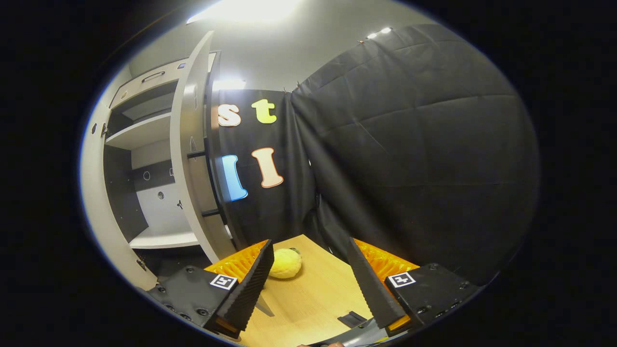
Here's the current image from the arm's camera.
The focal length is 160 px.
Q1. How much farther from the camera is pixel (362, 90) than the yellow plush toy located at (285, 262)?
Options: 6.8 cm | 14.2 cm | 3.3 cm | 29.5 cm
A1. 14.2 cm

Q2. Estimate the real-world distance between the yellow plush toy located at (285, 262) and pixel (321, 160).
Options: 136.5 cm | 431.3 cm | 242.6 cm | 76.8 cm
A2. 76.8 cm

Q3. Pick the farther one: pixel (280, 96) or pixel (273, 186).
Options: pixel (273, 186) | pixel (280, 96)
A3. pixel (280, 96)

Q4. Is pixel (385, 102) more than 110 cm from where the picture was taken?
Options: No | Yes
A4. No

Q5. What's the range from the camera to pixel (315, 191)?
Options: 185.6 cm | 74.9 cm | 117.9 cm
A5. 117.9 cm

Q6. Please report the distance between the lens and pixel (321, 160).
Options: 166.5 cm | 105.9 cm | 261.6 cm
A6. 105.9 cm

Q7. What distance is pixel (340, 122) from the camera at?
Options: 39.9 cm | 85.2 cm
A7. 85.2 cm

